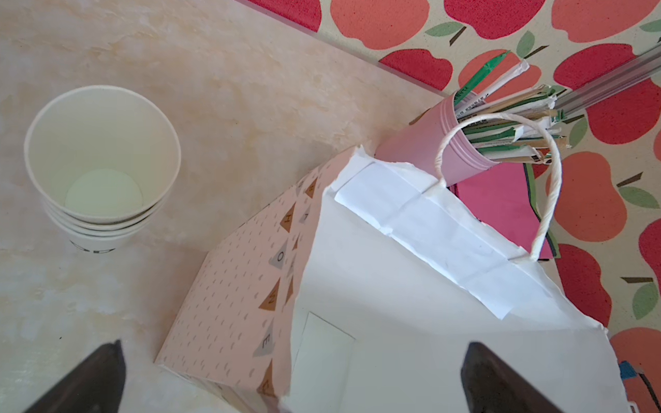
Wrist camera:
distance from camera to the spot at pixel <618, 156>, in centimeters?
78.6 cm
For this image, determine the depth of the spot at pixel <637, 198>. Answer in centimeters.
75.2 cm
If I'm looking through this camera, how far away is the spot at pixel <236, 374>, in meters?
0.161 m
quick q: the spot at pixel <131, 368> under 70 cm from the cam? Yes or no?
yes
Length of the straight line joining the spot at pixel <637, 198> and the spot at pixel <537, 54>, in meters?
0.324 m
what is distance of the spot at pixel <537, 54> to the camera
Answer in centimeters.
73.1 cm
